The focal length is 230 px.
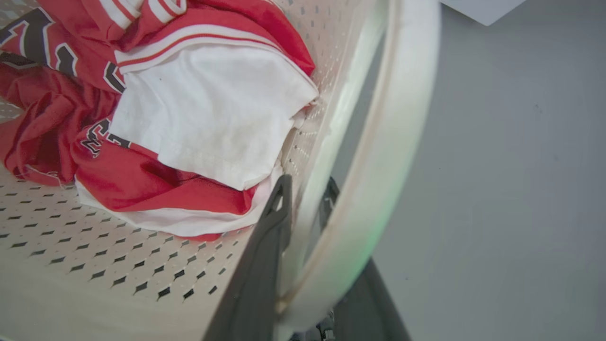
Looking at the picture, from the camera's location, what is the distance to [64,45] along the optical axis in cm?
17.5

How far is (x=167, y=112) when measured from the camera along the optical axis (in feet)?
0.620

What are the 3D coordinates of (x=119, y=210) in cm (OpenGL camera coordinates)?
(-15.4, -3.6, -19.3)

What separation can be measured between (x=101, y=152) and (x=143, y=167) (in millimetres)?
36

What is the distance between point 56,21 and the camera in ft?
0.555

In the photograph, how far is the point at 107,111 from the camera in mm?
200

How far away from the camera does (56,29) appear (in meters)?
0.170

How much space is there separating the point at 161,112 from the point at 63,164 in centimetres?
10.0

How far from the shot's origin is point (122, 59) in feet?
0.613

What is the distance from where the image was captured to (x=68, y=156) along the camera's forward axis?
192 mm

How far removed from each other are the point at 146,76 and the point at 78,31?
0.064 m

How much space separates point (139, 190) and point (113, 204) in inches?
0.94

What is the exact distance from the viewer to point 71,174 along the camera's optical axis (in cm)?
19.5

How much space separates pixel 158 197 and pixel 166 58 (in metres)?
0.114

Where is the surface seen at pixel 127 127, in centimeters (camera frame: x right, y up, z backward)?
(-14.3, 3.3, -18.9)

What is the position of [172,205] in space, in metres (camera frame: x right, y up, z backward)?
(-0.108, -0.032, -0.195)

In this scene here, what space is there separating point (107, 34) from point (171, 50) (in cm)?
5.4

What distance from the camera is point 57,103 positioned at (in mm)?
184
